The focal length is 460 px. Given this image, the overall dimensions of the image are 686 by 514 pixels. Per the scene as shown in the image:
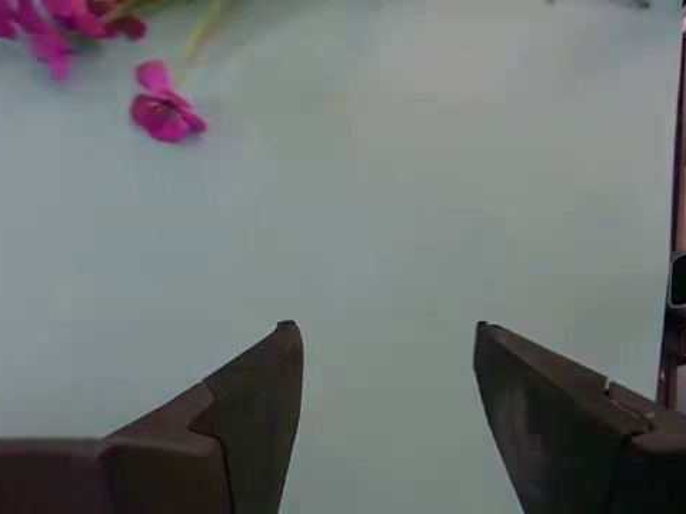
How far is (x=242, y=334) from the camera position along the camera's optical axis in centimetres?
21.1

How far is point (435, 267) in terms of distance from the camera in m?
0.258

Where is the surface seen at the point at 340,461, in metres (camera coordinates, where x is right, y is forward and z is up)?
(-0.001, 0.205, -0.092)

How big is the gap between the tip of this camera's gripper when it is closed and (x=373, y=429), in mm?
122

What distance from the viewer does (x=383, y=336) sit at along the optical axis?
0.233 meters

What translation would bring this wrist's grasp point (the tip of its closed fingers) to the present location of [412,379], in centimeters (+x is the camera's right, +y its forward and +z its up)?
(2.3, 12.2, -4.1)

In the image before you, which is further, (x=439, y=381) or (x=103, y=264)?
(x=439, y=381)

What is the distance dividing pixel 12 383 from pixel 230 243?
4.03 inches

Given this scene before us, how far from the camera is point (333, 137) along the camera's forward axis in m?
0.265

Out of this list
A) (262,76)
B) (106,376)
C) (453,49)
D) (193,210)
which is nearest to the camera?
(106,376)

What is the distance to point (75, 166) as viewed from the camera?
0.212 m

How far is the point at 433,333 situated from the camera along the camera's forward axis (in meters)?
0.243

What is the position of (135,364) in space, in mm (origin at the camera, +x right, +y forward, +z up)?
(-86, 192, -45)

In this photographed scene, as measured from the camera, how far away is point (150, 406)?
0.188m

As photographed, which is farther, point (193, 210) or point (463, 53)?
point (463, 53)

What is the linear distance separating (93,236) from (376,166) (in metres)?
0.151

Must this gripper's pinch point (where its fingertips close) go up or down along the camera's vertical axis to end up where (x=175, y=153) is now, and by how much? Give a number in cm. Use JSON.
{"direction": "up", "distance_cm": 7.1}

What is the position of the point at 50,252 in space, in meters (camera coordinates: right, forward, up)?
(-0.124, 0.196, 0.002)

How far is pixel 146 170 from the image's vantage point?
0.222 m

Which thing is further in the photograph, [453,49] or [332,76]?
[453,49]

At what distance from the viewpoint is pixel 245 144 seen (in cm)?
24.5

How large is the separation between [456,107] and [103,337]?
24.8 cm

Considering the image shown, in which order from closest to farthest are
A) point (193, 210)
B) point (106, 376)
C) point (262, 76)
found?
point (106, 376)
point (193, 210)
point (262, 76)

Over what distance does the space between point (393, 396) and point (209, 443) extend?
179mm

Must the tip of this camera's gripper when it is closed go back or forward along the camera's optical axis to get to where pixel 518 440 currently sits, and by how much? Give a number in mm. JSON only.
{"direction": "back", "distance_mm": 25}

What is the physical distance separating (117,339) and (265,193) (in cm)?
9.7

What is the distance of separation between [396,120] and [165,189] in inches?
5.65
